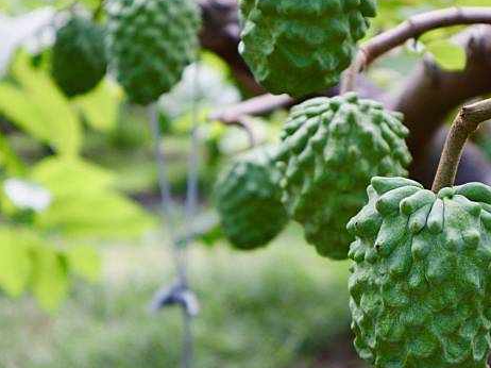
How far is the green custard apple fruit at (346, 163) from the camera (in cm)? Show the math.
Edges: (346, 93), (345, 259)
Real size ≈ 12.7 cm
Size in pixels = √((346 − 345)² + (259 − 93)²) = 166 px
Focal length ≈ 860 px
Distance = focal length × real size ÷ size in pixels = 860 × 12.7 ÷ 166 = 65.8 cm
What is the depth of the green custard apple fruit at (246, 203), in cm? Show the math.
Edges: (250, 149), (250, 250)
Real size ≈ 11.3 cm
Size in pixels = 250 − 149 = 101 px
Distance = focal length × real size ÷ size in pixels = 860 × 11.3 ÷ 101 = 96.2 cm
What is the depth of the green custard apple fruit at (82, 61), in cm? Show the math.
Edges: (78, 15), (78, 96)
Real size ≈ 10.1 cm
Size in pixels = 96 − 15 = 81 px
Distance = focal length × real size ÷ size in pixels = 860 × 10.1 ÷ 81 = 107.2 cm
